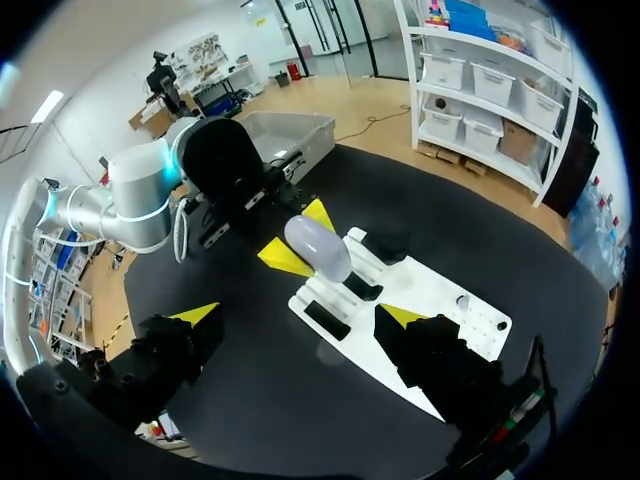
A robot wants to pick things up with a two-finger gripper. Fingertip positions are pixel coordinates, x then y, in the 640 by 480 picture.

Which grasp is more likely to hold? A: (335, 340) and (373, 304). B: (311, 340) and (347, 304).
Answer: B

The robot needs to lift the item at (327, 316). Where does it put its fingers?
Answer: [[317, 334], [339, 309]]

